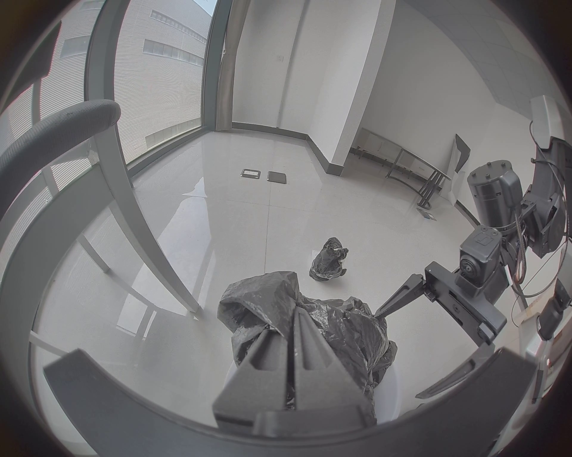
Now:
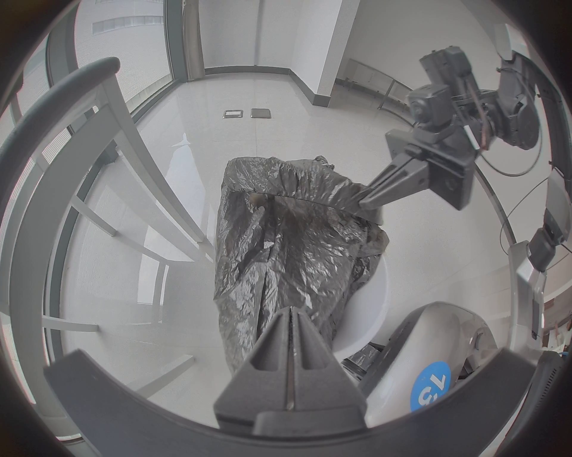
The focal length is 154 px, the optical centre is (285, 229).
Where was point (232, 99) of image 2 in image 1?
[252, 158]
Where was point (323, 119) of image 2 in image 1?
[336, 188]
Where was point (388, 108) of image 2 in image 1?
[395, 176]
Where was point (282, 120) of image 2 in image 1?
[296, 187]
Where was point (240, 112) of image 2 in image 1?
[258, 172]
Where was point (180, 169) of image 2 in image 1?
[188, 222]
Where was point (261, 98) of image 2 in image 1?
[278, 161]
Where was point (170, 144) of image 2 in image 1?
[184, 191]
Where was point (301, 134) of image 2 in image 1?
[314, 203]
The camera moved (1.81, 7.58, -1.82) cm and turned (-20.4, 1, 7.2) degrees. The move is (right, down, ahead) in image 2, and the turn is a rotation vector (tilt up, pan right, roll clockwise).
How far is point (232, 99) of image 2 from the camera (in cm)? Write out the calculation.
Match in image 1: (252, 158)
Lens distortion: too large to triangulate
Depth ≈ 90.3 cm
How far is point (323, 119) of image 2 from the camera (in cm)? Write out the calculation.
Match in image 1: (336, 188)
Lens distortion: too large to triangulate
Depth ≈ 90.2 cm
